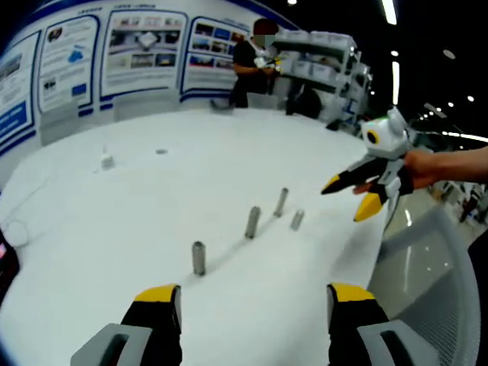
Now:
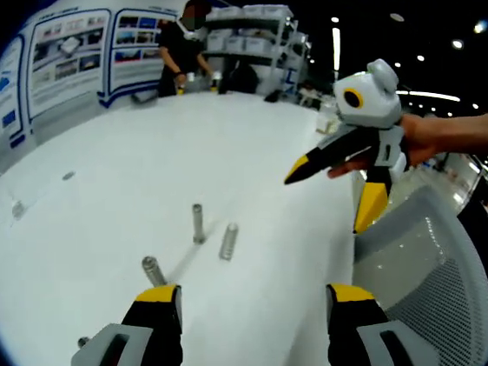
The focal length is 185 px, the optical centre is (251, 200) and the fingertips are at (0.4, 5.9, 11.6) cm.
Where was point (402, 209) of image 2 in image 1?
[416, 225]
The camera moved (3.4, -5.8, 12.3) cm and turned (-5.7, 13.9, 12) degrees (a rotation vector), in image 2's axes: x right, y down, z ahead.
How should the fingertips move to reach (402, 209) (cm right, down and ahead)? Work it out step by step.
Same point in image 1: (416, 225)
Lens distortion: too large to triangulate
Depth by eye ≈ 21.5 cm
Right of the camera ≈ 23.5 cm
Down from the camera ≈ 1.3 cm
Offset = (right, down, depth) − fingertips = (23.5, 1.3, 21.5) − (0.4, 5.9, 11.6) = (23.1, -4.6, 9.9) cm
Between the fingers? no
